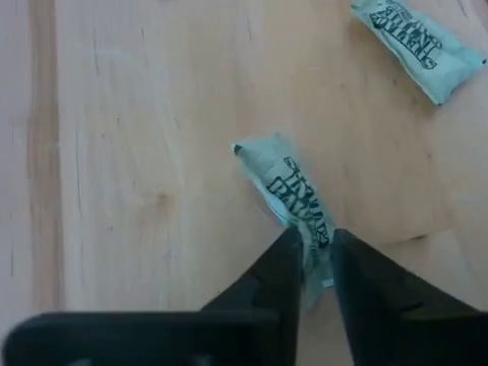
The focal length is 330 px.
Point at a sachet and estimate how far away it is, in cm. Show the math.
Pixel: (290, 193)
Edge pixels: (260, 138), (330, 286)
Size in pixels = √((330 − 260)² + (286 − 138)²) = 164 px
Real size ≈ 5.2 cm
Distance = focal length × real size ÷ size in pixels = 330 × 5.2 ÷ 164 = 10.5 cm
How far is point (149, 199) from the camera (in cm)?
11.5
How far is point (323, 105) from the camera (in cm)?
12.7
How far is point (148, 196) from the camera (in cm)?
11.6
